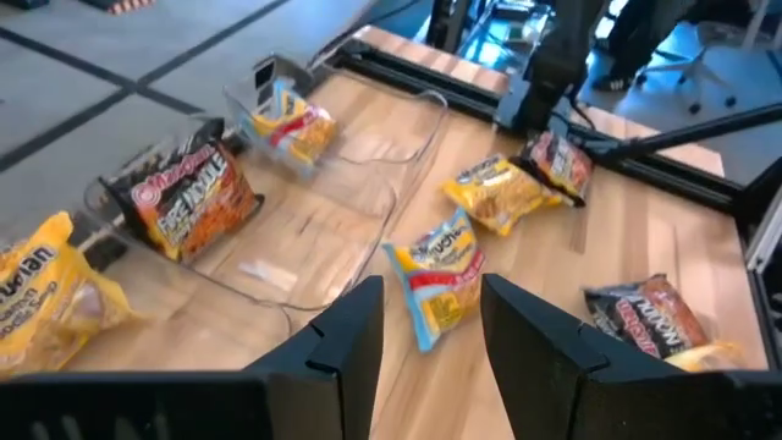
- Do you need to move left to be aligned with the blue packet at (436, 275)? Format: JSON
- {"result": false}
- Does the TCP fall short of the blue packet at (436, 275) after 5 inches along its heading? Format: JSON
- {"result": true}
